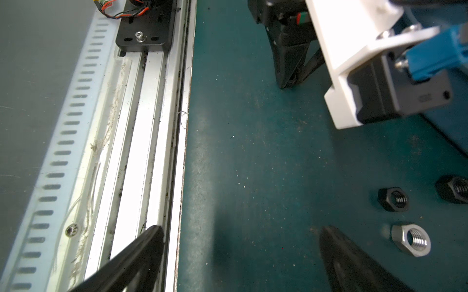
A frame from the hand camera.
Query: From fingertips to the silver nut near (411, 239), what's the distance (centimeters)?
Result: Estimated at 18.3 cm.
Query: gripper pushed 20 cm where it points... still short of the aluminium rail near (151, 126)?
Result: No
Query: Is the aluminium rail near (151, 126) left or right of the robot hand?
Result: Left!
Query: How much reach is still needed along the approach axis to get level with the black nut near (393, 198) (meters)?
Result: Around 0.066 m to go.
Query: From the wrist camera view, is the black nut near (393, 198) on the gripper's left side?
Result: No
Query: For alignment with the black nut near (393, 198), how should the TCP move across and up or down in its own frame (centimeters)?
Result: Move the gripper 15.9 cm right and 3.6 cm down.
